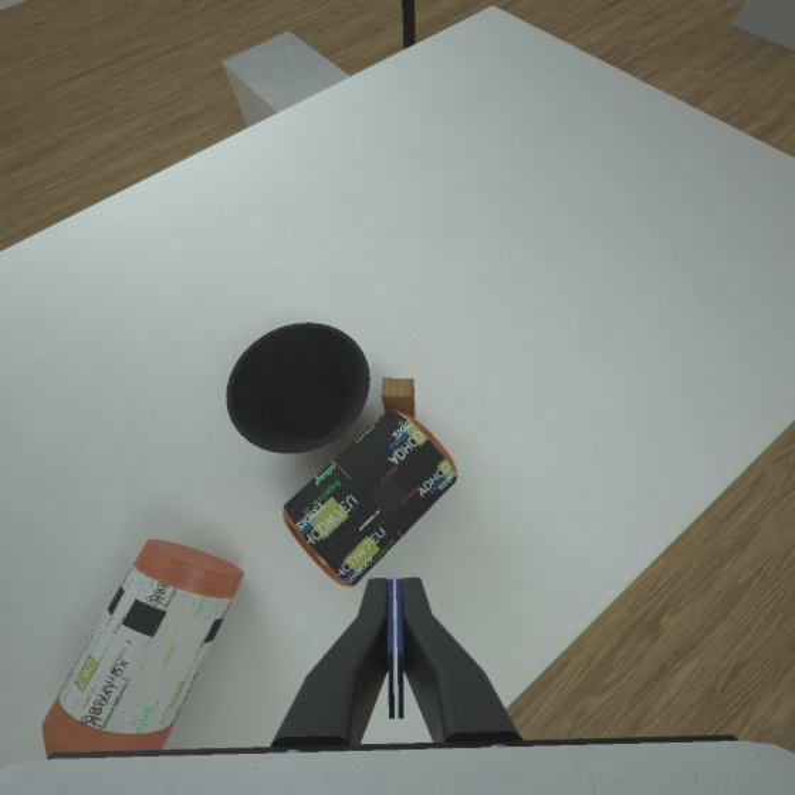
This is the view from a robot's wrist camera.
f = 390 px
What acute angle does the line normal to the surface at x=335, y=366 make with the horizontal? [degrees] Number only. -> 27
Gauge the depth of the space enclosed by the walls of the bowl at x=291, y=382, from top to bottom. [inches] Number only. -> 2.0
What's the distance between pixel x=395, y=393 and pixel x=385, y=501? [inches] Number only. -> 3.1
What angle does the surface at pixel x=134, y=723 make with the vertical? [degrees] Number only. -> 43
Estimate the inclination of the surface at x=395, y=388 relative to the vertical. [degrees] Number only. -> 89
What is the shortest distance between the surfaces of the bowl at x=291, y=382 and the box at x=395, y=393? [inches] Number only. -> 0.4
